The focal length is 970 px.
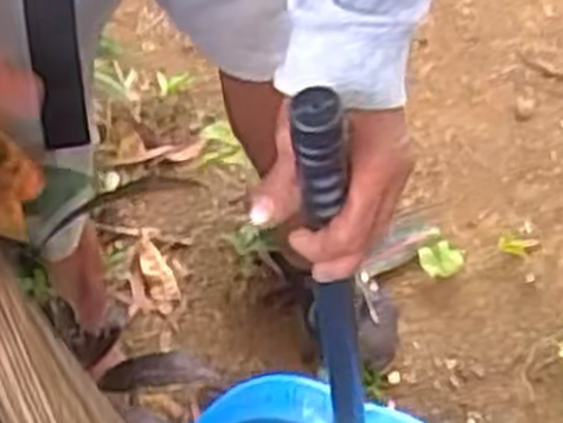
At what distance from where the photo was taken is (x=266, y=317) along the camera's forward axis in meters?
1.21

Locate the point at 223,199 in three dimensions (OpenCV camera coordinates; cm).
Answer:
(-8.0, -1.5, 130.3)

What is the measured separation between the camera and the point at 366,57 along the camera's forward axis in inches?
21.85

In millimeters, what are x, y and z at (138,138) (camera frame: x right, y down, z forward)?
(-200, -100, 1340)

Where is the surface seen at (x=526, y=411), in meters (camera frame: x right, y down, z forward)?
(0.281, 0.235, 1.168)

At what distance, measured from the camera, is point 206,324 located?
120.5 centimetres

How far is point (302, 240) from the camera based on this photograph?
58.8 cm

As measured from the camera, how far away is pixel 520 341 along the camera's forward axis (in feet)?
4.00

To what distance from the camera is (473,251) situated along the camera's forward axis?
4.273 feet

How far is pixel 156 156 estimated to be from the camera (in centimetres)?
134.0

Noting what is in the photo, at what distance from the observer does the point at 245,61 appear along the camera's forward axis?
33.42 inches

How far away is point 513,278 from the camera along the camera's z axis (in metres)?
1.28
